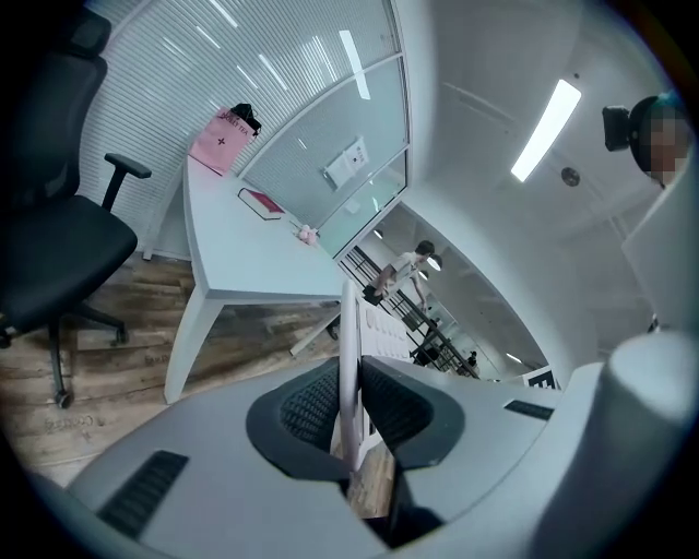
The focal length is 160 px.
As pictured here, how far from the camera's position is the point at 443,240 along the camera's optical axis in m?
2.567

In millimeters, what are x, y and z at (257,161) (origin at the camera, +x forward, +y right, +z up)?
(895, -616, 803)

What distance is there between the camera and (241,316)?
3.740ft

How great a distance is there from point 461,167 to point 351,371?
3617 mm

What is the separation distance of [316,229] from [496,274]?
2.901 meters

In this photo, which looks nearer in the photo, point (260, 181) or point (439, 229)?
point (260, 181)

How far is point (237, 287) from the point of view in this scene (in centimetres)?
26.0

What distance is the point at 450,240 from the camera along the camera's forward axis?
245.3 cm

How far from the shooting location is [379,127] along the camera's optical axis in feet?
4.119

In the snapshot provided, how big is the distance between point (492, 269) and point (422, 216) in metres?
1.477

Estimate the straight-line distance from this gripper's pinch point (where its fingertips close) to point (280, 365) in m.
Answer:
1.238

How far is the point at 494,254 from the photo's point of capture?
2.228m

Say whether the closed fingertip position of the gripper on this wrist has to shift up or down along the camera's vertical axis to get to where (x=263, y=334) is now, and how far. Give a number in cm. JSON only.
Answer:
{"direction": "down", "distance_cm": 38.2}

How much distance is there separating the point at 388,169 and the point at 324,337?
7.566 ft

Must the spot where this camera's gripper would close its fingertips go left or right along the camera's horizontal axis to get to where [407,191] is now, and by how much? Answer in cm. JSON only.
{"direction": "right", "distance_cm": 105.9}

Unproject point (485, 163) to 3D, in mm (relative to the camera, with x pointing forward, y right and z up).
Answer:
(1786, 2108, 1790)

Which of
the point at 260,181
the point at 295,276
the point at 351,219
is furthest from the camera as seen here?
the point at 351,219

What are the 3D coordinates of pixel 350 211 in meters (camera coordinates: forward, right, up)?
(2.172, 0.024, 0.937)

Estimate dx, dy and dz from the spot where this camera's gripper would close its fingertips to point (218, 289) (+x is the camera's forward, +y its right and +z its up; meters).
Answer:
(0.114, -0.213, 0.037)

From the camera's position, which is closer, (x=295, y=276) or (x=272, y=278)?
(x=272, y=278)

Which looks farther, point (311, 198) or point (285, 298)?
point (311, 198)

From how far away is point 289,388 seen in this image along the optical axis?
2.59 inches

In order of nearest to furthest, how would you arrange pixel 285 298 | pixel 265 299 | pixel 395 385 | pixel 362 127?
pixel 395 385, pixel 265 299, pixel 285 298, pixel 362 127

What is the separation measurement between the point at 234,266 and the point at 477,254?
312.7 centimetres

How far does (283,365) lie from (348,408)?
125.9cm

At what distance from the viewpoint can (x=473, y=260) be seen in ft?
7.603

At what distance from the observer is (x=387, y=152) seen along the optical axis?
5.298 ft
